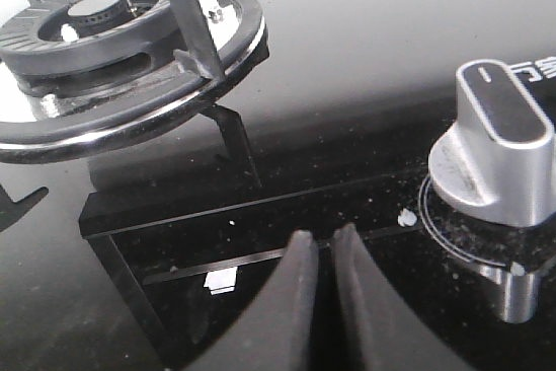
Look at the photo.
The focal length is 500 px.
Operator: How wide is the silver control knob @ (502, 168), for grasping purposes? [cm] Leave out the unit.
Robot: 3.8
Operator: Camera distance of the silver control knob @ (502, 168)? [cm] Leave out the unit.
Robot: 13.1
